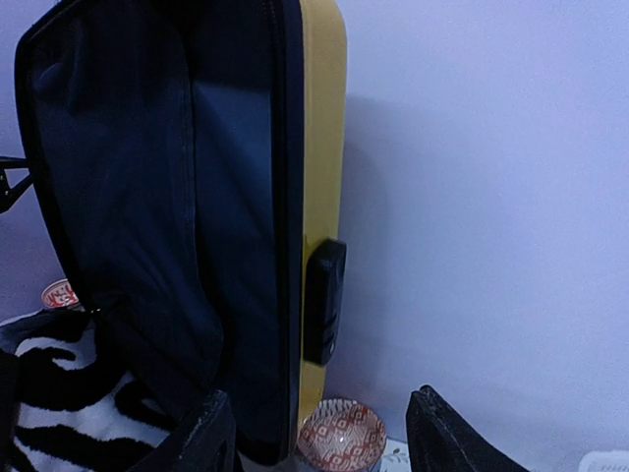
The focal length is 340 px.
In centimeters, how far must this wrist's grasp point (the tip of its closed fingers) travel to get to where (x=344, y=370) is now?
34.2

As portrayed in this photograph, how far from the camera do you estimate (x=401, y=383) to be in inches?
14.95

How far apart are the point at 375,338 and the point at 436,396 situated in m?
0.307

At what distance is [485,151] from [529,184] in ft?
0.168

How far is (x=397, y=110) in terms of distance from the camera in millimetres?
291

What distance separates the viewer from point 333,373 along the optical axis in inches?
16.54

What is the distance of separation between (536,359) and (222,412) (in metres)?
0.355

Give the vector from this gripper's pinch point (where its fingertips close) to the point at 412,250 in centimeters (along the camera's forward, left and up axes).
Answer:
(23.4, -9.5, 3.7)

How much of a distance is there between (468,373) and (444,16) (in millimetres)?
374

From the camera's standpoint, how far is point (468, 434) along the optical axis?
0.206 ft

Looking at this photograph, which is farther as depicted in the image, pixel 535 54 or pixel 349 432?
pixel 349 432

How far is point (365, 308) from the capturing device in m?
0.370

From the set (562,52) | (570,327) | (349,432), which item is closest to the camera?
(562,52)

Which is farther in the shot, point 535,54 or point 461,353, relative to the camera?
point 461,353

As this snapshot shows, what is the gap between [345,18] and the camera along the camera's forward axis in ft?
0.914

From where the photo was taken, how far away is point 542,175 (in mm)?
252

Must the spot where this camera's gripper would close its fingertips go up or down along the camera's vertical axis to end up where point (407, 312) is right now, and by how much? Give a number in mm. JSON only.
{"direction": "down", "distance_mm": 32}

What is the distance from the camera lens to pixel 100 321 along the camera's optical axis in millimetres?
366

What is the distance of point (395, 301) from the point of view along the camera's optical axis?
352 millimetres

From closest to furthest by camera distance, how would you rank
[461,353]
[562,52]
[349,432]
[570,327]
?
[562,52], [570,327], [461,353], [349,432]

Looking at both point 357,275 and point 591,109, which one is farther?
point 357,275

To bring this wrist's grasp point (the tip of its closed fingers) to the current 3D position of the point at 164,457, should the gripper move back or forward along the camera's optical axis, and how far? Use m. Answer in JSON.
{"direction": "back", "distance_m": 0.037}

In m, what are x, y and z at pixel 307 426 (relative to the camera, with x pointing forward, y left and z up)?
(0.398, 0.012, -0.256)

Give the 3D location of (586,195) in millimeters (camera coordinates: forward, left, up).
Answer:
(237, -248, 36)

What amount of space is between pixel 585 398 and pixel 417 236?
302 mm

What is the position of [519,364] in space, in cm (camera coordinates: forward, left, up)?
(30.8, -22.7, -14.5)

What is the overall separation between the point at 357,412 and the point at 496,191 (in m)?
0.333
